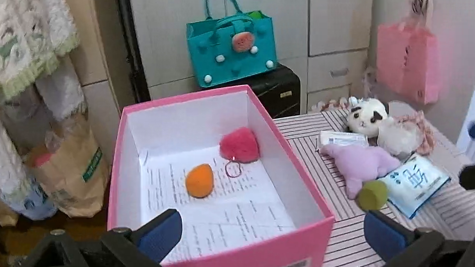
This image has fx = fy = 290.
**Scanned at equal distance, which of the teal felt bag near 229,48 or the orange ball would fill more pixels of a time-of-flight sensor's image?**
the teal felt bag

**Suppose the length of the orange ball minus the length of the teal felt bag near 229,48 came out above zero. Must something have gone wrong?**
yes

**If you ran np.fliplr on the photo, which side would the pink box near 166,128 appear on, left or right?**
right

